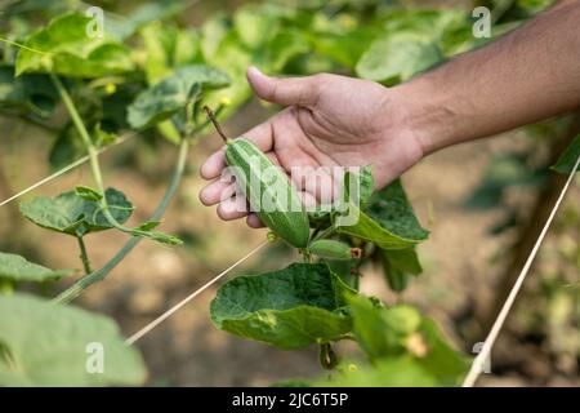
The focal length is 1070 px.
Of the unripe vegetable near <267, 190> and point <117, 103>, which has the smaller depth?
Looks like the unripe vegetable near <267, 190>.
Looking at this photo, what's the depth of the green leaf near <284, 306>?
Looks like 75 centimeters.
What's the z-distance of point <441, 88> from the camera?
92 centimeters, roughly.
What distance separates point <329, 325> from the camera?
Looks like 70 centimeters.
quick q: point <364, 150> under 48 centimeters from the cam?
Nope.
